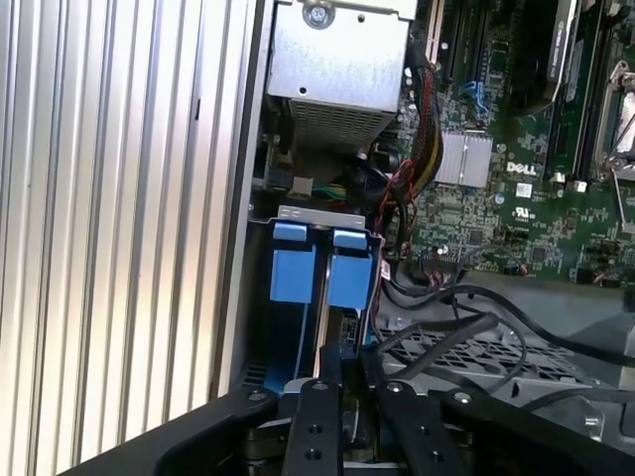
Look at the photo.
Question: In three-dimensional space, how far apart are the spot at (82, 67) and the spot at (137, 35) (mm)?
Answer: 55 millimeters

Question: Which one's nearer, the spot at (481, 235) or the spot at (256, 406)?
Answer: the spot at (256, 406)

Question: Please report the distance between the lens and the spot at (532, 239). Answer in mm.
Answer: 341 millimeters

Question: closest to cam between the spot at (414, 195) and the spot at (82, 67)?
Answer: the spot at (414, 195)

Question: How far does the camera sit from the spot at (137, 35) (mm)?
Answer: 335 millimeters

